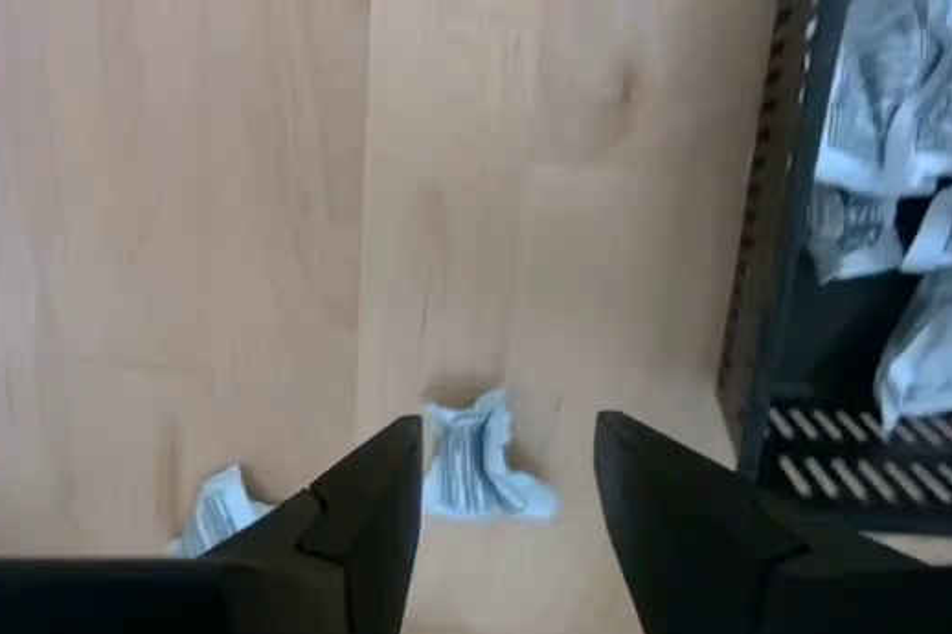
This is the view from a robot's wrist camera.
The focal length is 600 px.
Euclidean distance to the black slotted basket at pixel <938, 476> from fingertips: 13 centimetres
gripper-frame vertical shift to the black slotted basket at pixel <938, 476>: down: 3 centimetres
